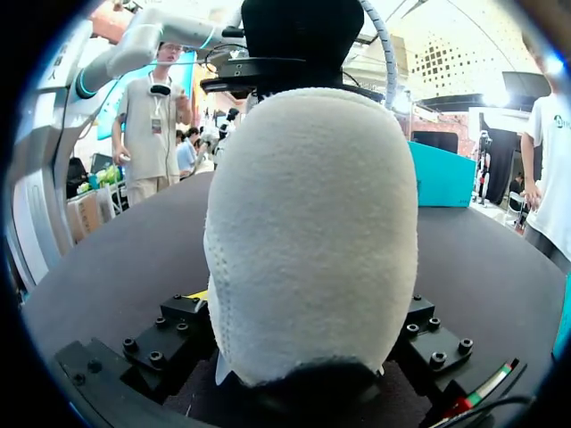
How far apart, point to point, are the point at (456, 201) and the point at (199, 284)? (Unit: cm) Digits only.
Answer: 56.8
Need to know if the point at (155, 212) is further from the camera than the point at (448, 274). Reply YES or NO.
Answer: YES.
Give me the depth of the point at (456, 201). (Unit: cm) Digits only.
Answer: 37.0
